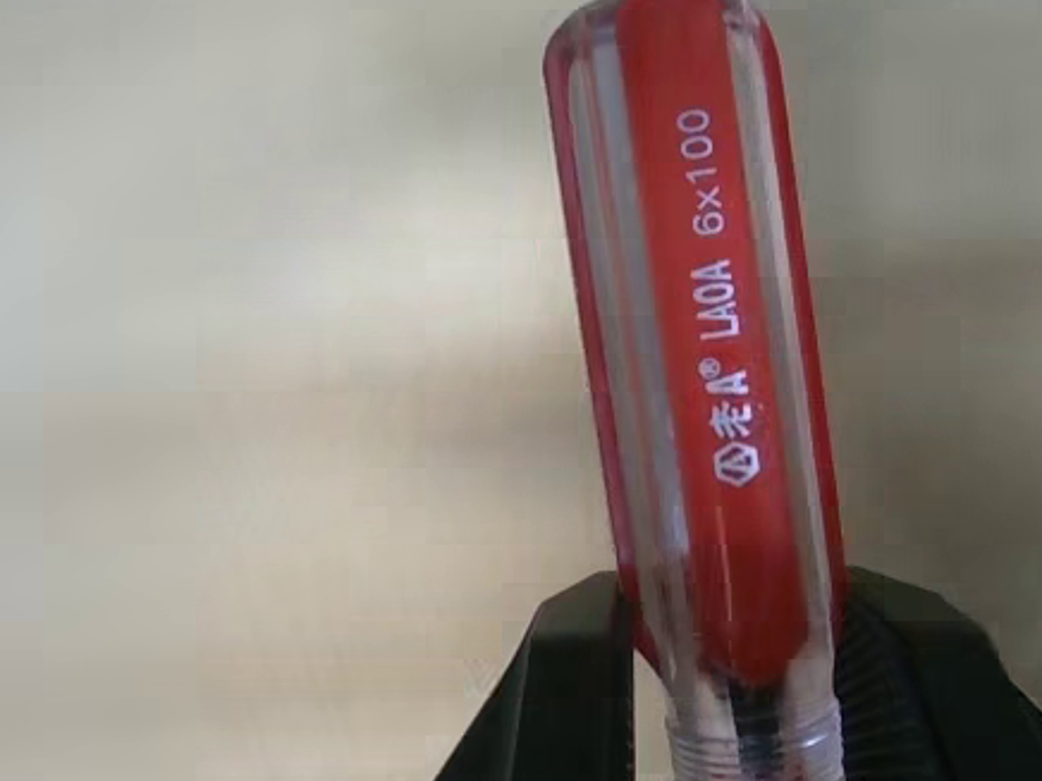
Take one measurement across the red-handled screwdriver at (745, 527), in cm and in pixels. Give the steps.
True size ≈ 2.1 cm
Edges: (618, 545), (838, 514)
Size in pixels = sqrt((838 - 618)^2 + (545 - 514)^2) = 222 px
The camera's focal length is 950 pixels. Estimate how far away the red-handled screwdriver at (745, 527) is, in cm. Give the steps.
Distance = focal length * true size / size in pixels = 950 * 2.1 / 222 = 9.0 cm
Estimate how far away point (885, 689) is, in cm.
7.6
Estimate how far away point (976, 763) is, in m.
0.07
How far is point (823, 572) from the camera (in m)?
0.09
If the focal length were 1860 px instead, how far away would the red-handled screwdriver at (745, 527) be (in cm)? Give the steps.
Distance = focal length * true size / size in pixels = 1860 * 2.1 / 222 = 17.6 cm
